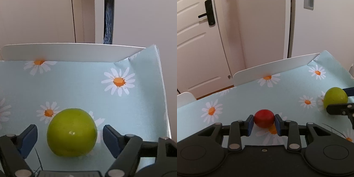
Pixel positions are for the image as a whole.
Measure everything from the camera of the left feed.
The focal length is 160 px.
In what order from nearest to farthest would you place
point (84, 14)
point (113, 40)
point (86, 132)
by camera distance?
point (86, 132)
point (113, 40)
point (84, 14)

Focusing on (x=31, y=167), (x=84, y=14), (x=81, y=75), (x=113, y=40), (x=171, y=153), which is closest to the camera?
(x=171, y=153)

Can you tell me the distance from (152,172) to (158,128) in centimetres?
11.9

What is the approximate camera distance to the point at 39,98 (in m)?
0.225

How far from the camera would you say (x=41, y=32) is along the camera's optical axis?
3.905 feet

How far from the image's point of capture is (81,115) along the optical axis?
139 mm

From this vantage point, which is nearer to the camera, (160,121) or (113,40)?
(160,121)

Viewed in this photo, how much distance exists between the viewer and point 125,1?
256mm

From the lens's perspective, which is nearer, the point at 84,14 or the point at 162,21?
the point at 162,21

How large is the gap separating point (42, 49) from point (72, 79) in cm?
7.7

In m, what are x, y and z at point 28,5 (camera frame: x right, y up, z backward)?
(-0.428, 0.628, -1.008)

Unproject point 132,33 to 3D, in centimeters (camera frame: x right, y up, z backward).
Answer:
(9.2, 11.1, -30.4)

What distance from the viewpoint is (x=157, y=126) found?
0.547 ft

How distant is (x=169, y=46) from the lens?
0.313 metres

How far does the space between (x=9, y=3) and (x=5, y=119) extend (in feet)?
3.828

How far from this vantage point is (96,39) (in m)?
0.326

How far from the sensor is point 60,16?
1075 mm

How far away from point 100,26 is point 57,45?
4.07 inches

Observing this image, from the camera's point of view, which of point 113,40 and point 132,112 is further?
point 113,40

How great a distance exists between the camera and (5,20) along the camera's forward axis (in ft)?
3.623

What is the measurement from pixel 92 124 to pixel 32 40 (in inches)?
50.65

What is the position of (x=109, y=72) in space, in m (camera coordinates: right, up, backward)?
(0.034, 0.027, -0.256)

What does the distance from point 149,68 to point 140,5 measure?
0.138 meters
